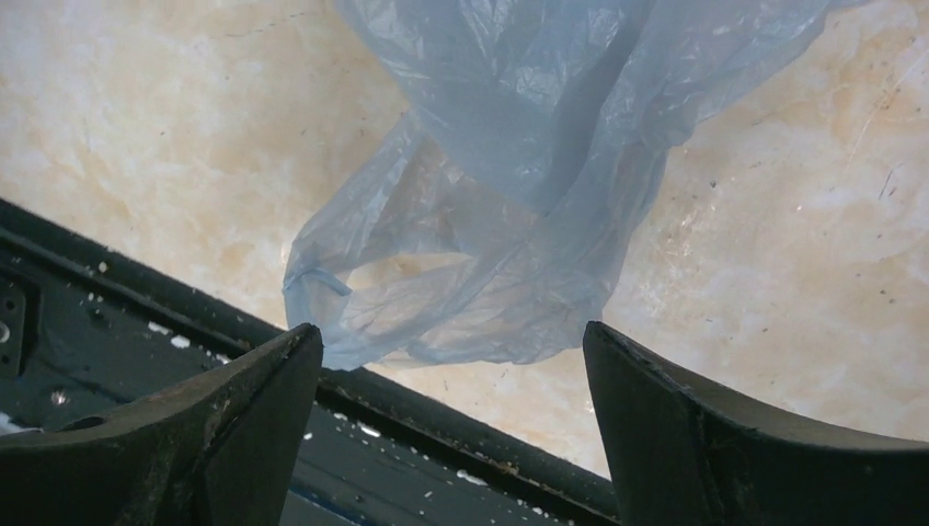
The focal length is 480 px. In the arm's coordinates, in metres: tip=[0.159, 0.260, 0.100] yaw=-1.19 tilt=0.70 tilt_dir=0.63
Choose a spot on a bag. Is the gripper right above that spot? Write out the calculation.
Bag: pixel (526, 164)
Spot straight below the gripper: (492, 274)
Offset right in the picture ≈ 0.016 m
Offset up in the picture ≈ 0.053 m
Picture right, in the arm's axes = (cos(yaw), sin(yaw)) = (cos(-1.19), sin(-1.19)) = (0.372, -0.928)
Picture up, in the arm's axes = (-sin(yaw), cos(yaw)) = (0.928, 0.372)
Move = offset right × picture right + offset up × picture up = 0.016 × (0.372, -0.928) + 0.053 × (0.928, 0.372) = (0.055, 0.005) m
Goal = tip + move = (0.159, 0.260) + (0.055, 0.005) = (0.214, 0.265) m
Distance to move = √(0.055² + 0.005²) = 0.055 m
Lined up (within 0.02 m)? 0.055 ≥ 0.02, so no
